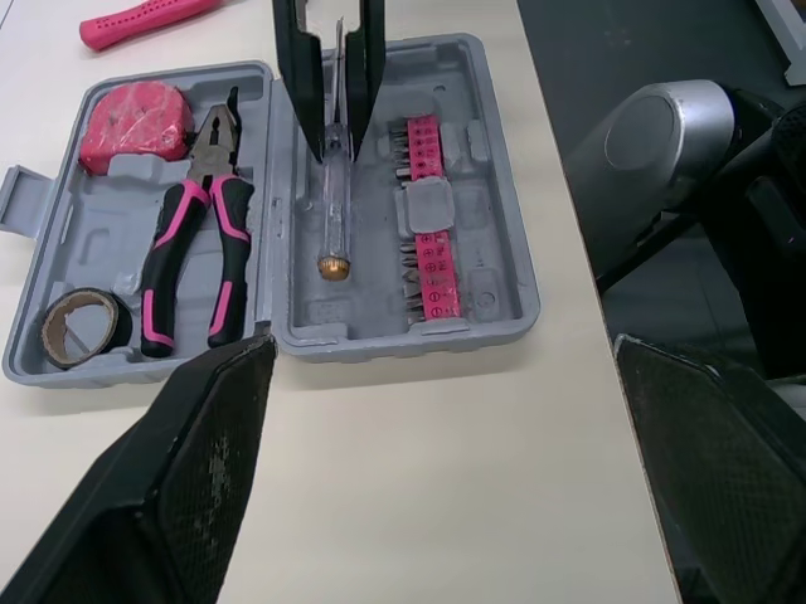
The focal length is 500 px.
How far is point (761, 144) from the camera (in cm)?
28.3
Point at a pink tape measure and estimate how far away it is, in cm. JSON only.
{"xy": [135, 122], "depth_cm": 28.1}
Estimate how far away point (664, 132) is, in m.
0.330
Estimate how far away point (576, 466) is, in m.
0.202
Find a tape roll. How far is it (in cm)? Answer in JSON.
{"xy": [120, 337], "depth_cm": 23.2}
